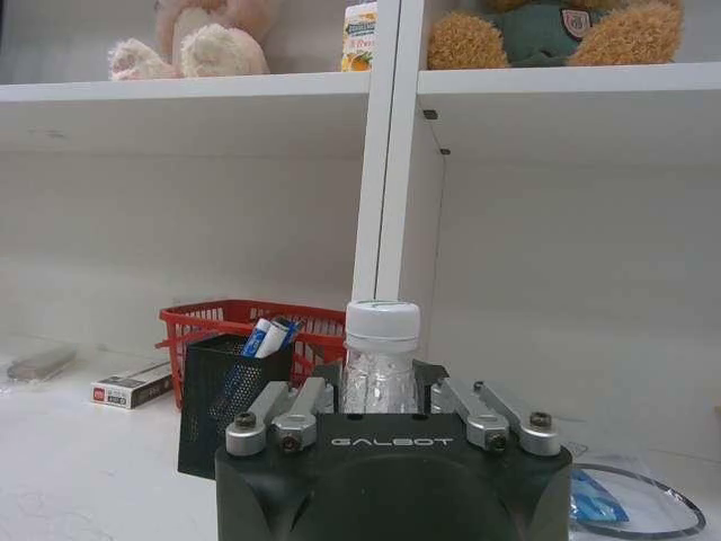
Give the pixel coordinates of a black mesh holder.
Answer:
(231,399)

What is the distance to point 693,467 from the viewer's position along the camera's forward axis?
0.48 metres

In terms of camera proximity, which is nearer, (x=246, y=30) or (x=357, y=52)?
(x=357, y=52)

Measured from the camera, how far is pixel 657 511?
34.1 cm

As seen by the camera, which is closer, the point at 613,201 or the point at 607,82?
the point at 607,82

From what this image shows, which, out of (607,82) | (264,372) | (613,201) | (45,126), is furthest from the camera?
(45,126)

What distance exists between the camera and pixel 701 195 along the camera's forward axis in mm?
489

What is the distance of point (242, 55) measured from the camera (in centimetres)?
44.1

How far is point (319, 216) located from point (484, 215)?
22.3cm

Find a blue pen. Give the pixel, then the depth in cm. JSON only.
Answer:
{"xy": [260, 335], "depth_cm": 40.8}

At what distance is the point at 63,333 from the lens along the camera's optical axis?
29.85 inches

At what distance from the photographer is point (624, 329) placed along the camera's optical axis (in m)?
0.52

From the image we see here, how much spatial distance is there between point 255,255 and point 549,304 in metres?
0.41

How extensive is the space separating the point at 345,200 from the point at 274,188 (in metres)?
0.11

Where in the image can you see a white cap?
(382,334)

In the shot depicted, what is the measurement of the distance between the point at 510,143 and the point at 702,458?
1.370 feet

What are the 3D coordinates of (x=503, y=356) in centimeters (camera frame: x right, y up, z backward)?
(18.8, -10.5, -56.0)

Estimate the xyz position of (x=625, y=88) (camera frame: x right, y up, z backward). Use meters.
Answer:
(0.186, 0.128, -0.300)

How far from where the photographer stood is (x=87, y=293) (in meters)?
0.74

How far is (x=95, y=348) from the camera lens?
73.0 cm
